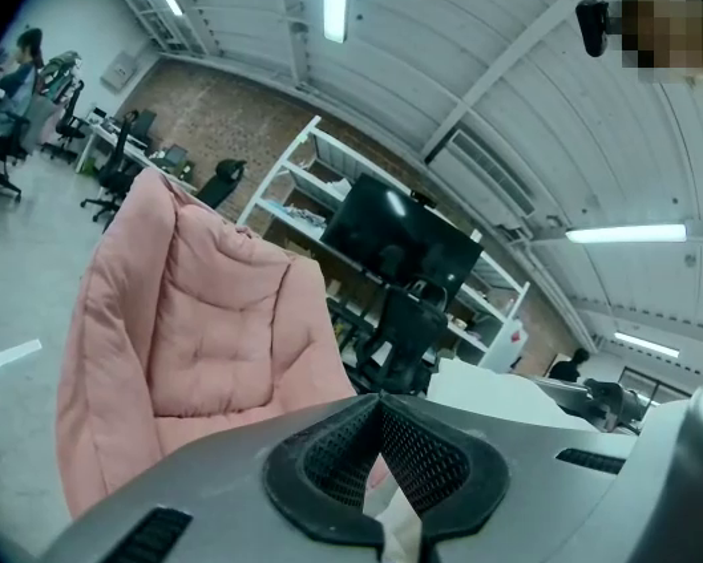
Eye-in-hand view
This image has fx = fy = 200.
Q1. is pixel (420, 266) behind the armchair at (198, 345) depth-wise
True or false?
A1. True

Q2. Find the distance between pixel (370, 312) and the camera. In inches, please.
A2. 80.8 in

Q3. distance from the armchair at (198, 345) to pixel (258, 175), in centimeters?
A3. 260.0 cm

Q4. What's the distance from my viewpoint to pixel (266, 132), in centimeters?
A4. 233.9 cm

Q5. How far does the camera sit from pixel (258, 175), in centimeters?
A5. 238.5 cm

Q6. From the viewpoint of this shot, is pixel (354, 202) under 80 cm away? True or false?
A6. False

